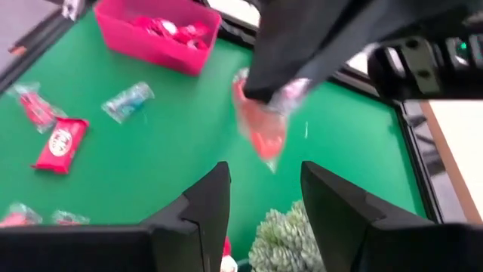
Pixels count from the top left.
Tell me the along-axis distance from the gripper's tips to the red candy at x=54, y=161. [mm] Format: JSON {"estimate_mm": 163}
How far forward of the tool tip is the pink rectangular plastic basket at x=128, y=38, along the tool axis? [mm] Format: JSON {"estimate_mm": 338}
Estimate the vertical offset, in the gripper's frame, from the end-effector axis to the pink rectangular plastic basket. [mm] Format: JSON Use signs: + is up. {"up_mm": 64}
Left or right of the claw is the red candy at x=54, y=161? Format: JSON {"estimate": "left"}
